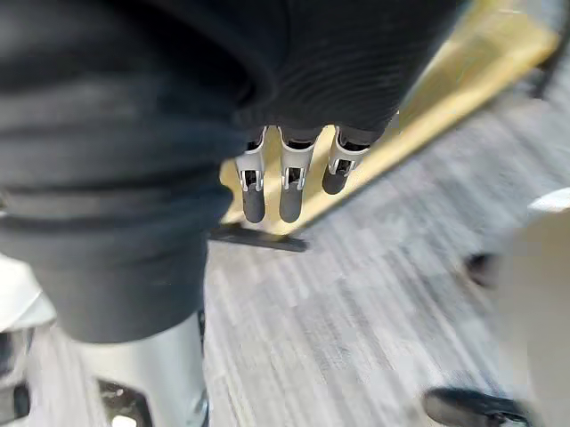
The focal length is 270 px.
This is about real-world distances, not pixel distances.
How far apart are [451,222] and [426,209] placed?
49 mm

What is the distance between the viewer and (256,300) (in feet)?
2.303

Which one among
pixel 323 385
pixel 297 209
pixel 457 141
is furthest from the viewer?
pixel 323 385

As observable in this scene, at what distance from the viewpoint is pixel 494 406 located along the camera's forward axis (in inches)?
16.31

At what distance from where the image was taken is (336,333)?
0.580 meters

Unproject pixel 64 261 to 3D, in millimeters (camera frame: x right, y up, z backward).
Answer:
(-35, -6, -43)

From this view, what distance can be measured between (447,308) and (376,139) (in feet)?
1.606

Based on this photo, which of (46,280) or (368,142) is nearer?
(46,280)

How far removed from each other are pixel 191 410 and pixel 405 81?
91mm

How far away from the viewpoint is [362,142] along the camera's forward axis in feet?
0.383

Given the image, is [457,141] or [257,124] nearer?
[257,124]

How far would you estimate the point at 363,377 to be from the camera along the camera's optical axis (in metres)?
0.540

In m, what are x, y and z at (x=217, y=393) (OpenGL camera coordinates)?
(-0.164, -0.467, -0.737)

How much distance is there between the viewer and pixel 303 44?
0.156 ft

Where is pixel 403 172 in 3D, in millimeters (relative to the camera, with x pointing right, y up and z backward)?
(254, 106, -539)

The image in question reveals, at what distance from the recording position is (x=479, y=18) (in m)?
0.386

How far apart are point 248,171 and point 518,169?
52.1cm

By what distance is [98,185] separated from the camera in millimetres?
42

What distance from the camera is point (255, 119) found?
0.200 feet

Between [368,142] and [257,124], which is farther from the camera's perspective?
[368,142]

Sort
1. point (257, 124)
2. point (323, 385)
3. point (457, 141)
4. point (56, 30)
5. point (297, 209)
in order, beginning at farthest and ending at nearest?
1. point (323, 385)
2. point (457, 141)
3. point (297, 209)
4. point (257, 124)
5. point (56, 30)

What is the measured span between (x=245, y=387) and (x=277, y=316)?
0.215 meters

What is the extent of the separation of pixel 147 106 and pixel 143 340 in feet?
0.140
